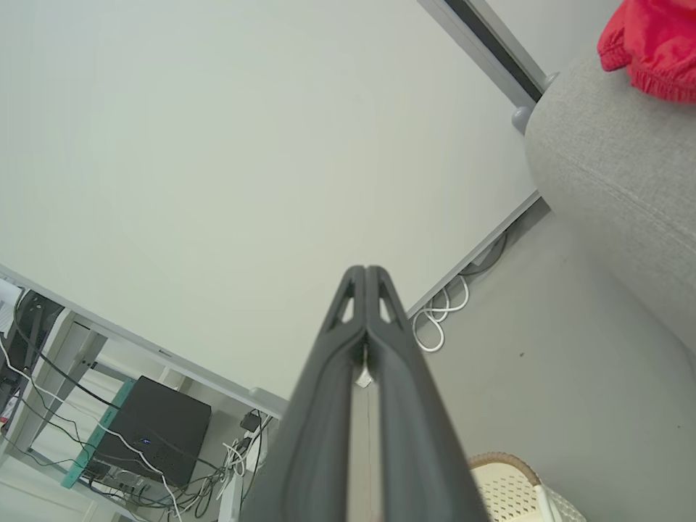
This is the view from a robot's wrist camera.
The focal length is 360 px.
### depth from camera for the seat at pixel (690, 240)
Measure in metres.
The camera is 0.192m from the seat at pixel (690, 240).

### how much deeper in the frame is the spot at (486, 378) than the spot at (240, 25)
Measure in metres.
It's 0.092m deeper.

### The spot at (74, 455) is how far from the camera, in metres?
Around 1.441m.

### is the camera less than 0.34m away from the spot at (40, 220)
no

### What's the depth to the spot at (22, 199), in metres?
About 0.731m from the camera.

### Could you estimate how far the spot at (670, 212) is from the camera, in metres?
About 0.206m.

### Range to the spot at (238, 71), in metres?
I'd estimate 0.621m.

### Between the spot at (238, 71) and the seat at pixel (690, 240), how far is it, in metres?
Looks like 0.662m.

